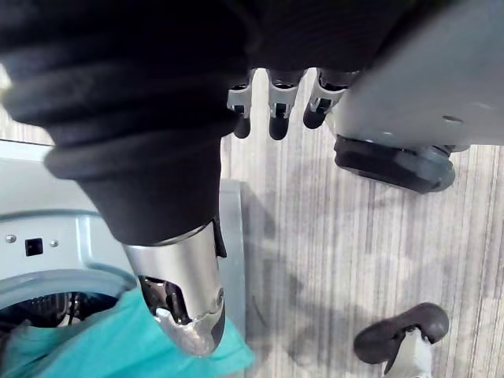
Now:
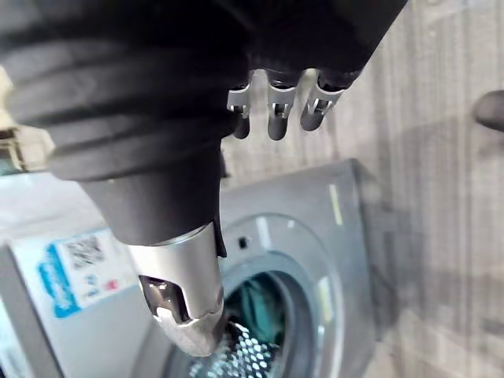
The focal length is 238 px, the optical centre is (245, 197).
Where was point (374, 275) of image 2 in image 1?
[252, 305]
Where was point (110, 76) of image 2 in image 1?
on the gripper
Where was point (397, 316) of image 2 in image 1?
[268, 352]
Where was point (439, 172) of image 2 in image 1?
[313, 206]
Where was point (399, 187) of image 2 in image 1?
[280, 216]
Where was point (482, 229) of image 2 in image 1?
[343, 264]
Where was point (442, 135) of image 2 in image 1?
[318, 171]
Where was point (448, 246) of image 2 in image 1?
[316, 279]
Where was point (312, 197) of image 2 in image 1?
hidden
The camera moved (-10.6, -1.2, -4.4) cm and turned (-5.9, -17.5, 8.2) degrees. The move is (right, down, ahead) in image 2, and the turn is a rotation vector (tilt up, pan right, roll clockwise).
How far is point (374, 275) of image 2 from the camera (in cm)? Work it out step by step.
In image 1: (252, 305)
Lens distortion: small
Without the rotation = (252, 305) rotated by (5.9, 17.5, -8.2) degrees = (340, 275)
Parallax in x = 340 - 374 = -34 px
Pixels from centre = 340 - 245 = 95 px
Depth = (focal length * move right - pixels from centre * move ahead) / parallax = (238 * (-10.6) - 95 * (-4.4)) / (-34) = (-2522.8 - (-418)) / (-34) = -2104.8 / (-34) = 61.9 cm
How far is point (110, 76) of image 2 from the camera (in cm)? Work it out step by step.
In image 1: it moves with the camera, so can't triangulate
Depth by eye: about 4.2 cm
